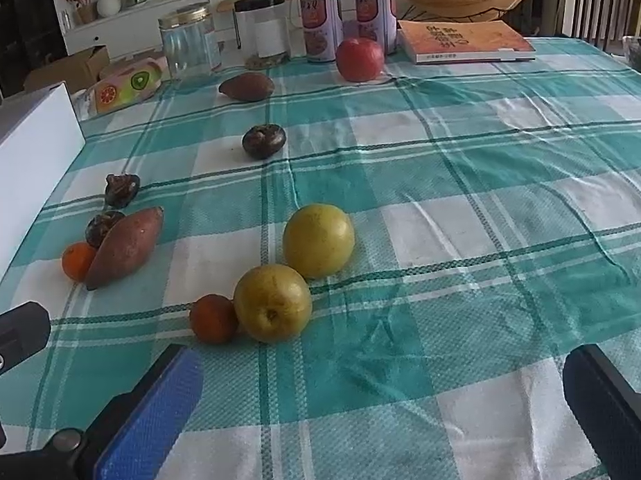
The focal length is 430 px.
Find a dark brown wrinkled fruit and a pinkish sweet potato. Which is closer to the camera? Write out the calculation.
Dark brown wrinkled fruit: at (264, 140), depth ≈ 41.2 cm
Pinkish sweet potato: at (125, 249), depth ≈ 28.9 cm
Depths: 28.9 < 41.2
Closer to the camera: pinkish sweet potato
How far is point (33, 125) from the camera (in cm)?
36.6
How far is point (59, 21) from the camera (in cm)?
216.8
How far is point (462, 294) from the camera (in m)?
0.280
